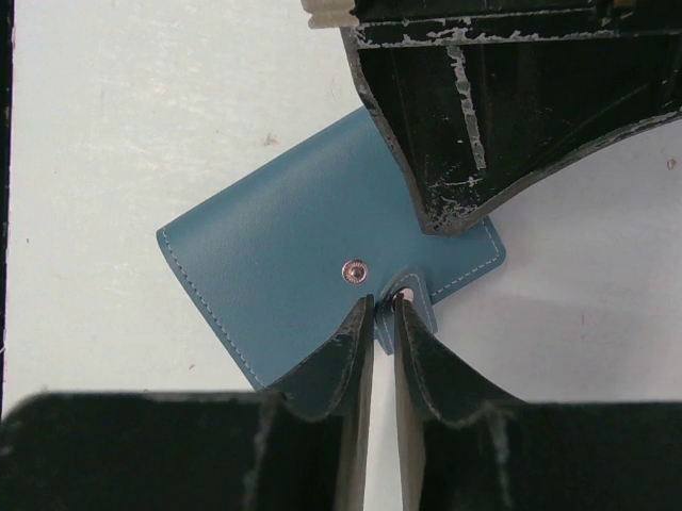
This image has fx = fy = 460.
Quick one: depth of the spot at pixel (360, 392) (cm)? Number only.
7.6
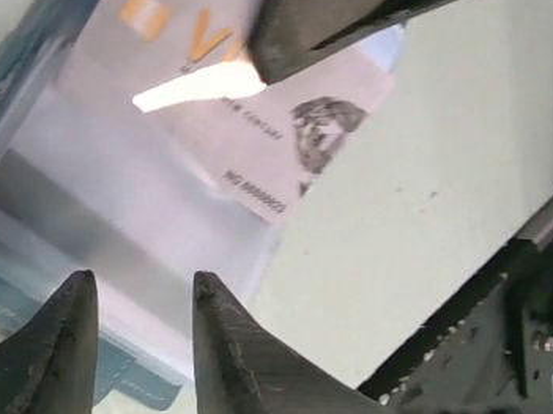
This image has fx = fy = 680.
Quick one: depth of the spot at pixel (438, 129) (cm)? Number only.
29.0
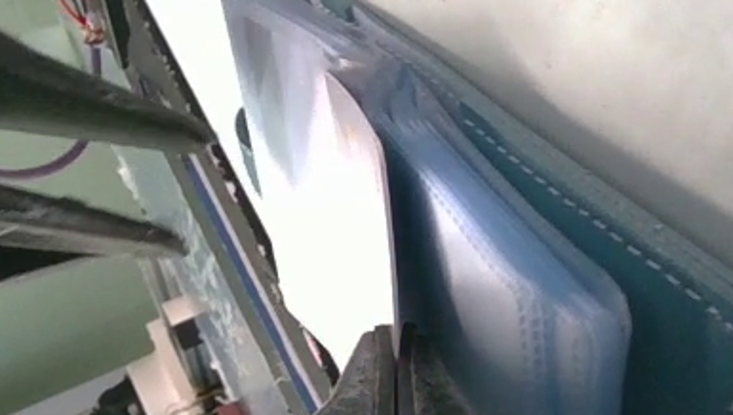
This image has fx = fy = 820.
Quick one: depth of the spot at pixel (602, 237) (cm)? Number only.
9.9
